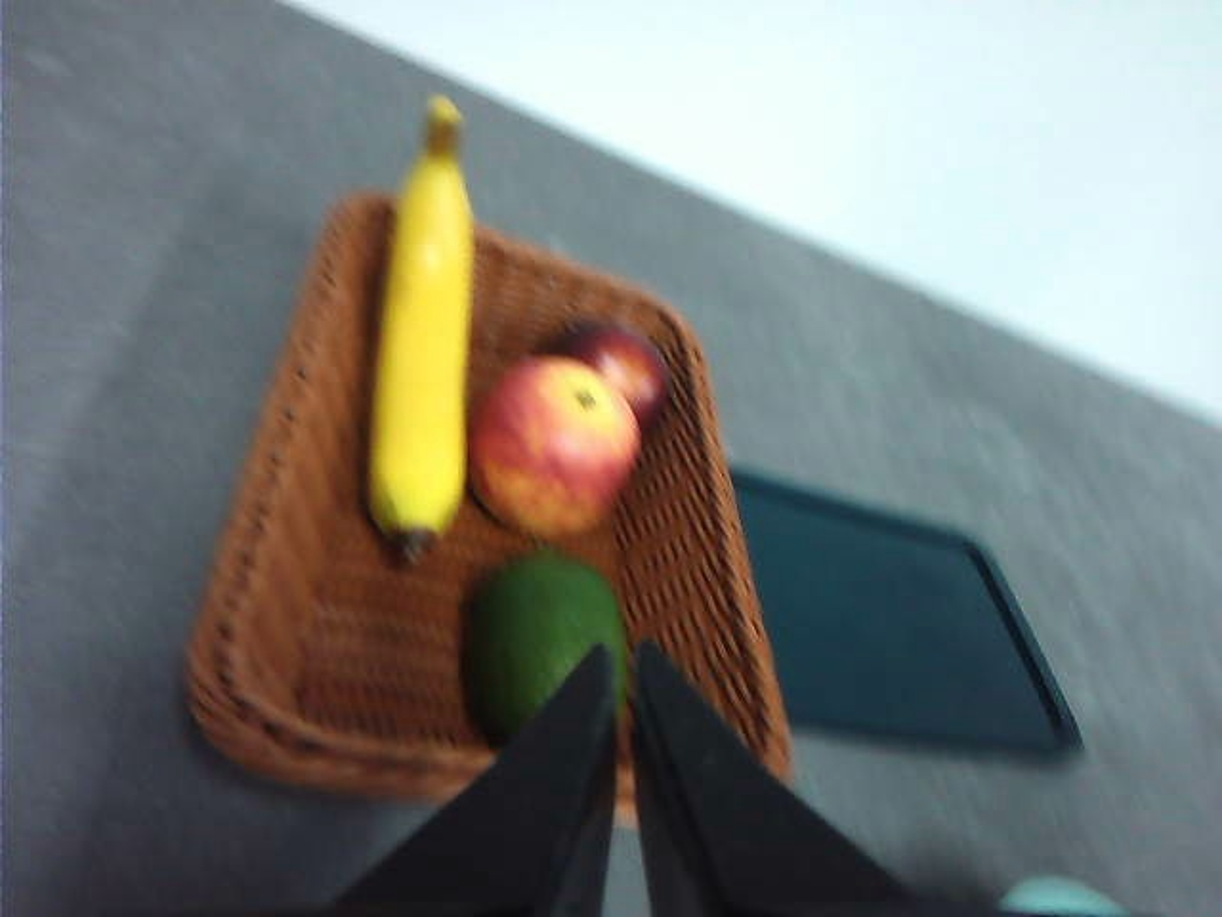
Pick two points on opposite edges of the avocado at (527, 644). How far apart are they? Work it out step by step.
Physical size: about 6.2 cm
Edge pixels: (463, 667), (621, 613)
Size in the image = sqrt((621 - 463)^2 + (667 - 613)^2) = 167 px
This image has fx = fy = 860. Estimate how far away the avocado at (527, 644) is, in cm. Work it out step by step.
Distance = focal length * physical size / size in the image = 860 * 6.2 / 167 = 31.9 cm
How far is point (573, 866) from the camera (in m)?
0.084
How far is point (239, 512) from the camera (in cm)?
26.6
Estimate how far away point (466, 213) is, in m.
0.390
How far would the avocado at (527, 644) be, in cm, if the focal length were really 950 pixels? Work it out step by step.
Distance = focal length * physical size / size in the image = 950 * 6.2 / 167 = 35.3 cm
